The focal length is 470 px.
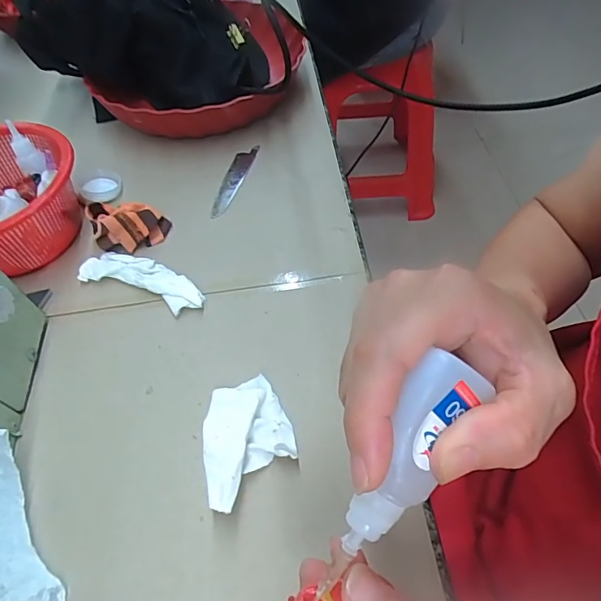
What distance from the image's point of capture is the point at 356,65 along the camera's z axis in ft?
3.668

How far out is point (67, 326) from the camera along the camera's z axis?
1.253 feet

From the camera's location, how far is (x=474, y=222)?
4.672 ft

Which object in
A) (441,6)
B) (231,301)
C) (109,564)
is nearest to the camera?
(109,564)

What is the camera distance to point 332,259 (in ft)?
1.331

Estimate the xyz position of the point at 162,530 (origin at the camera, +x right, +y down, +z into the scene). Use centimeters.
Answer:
(-8.5, 14.1, 28.6)

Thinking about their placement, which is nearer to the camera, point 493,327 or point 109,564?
point 493,327

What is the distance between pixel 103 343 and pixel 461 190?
120.8 centimetres

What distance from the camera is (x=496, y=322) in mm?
164

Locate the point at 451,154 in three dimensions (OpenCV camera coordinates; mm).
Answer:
(401, -388, 1244)

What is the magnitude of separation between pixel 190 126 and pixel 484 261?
321 millimetres

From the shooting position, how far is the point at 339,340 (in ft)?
1.147

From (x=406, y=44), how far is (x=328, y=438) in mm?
1008

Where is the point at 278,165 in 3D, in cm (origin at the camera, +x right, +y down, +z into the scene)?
(-2.3, -13.8, 47.6)

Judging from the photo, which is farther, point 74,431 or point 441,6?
point 441,6

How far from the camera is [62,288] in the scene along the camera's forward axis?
1.335 ft

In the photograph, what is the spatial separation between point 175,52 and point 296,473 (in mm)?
442

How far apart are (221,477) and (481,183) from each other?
129.0 centimetres

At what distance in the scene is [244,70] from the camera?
48.4 cm

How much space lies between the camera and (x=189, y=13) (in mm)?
489

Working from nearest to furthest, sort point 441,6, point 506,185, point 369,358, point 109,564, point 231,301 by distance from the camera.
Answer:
point 369,358 → point 109,564 → point 231,301 → point 441,6 → point 506,185

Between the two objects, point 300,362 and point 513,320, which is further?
point 300,362

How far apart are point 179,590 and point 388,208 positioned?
121.4 centimetres
